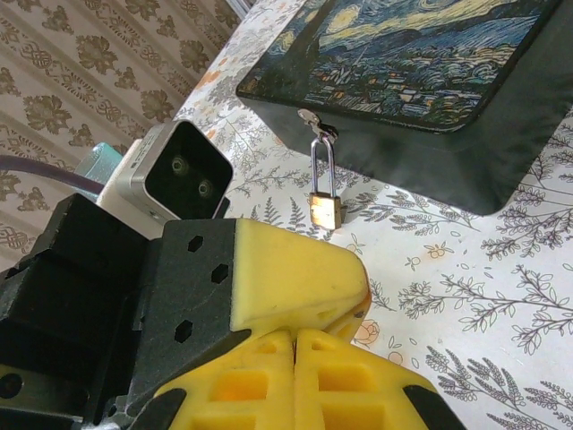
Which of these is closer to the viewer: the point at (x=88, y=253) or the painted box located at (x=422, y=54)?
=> The point at (x=88, y=253) is nearer.
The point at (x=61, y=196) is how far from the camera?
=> Looks like 63.4 centimetres.
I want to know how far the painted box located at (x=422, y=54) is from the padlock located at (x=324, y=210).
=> About 13.0 centimetres.
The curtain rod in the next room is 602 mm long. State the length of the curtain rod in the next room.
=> 602 mm
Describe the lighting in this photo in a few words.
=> Soft, fairly even indoor light
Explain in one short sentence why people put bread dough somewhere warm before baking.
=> Warmth helps the yeast make the dough rise.
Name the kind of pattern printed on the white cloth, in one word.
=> Floral
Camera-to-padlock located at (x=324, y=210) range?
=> Approximately 28.2 centimetres.
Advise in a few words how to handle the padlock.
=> Grip its body gently; don't yank
